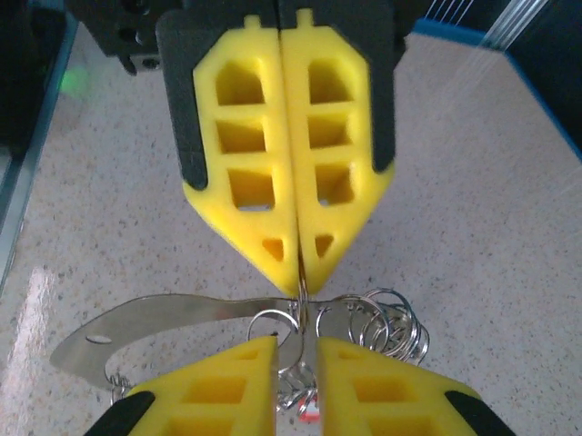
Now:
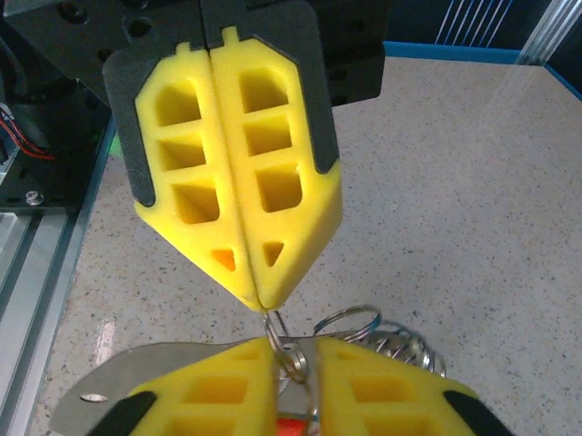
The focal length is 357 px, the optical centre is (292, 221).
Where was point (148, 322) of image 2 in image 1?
[107, 277]
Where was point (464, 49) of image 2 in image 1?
[435, 24]
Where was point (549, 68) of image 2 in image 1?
[508, 56]
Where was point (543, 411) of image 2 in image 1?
[469, 367]
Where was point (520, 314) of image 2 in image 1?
[460, 285]
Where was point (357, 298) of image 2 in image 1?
hidden
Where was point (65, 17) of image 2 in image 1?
moved
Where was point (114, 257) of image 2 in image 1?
[68, 206]
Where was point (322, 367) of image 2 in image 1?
on the gripper
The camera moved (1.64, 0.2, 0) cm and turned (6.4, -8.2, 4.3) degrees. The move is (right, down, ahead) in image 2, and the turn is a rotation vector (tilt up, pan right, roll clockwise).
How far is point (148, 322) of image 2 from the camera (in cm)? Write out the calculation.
Match in image 1: (107, 277)
Lens distortion: small
Without the rotation = (107, 277) rotated by (-6.4, 8.2, -4.3) degrees = (170, 326)
Parallax in x = 170 − 148 = 22 px
Pixels from centre = 170 − 292 = -122 px
Depth = (focal length × move right − pixels from centre × move ahead) / parallax = (357 × 1.64 − (-122) × 0) / 22 = (585.48 − 0) / 22 = 585.48 / 22 = 26.6 cm
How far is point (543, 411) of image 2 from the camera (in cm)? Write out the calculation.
Match in image 1: (469, 367)
Lens distortion: small
Without the rotation = (469, 367) rotated by (-6.4, 8.2, -4.3) degrees = (565, 414)
Parallax in x = 565 − 543 = 22 px
Pixels from centre = 565 − 292 = 273 px
Depth = (focal length × move right − pixels from centre × move ahead) / parallax = (357 × 1.64 − 273 × 0) / 22 = (585.48 − 0) / 22 = 585.48 / 22 = 26.6 cm
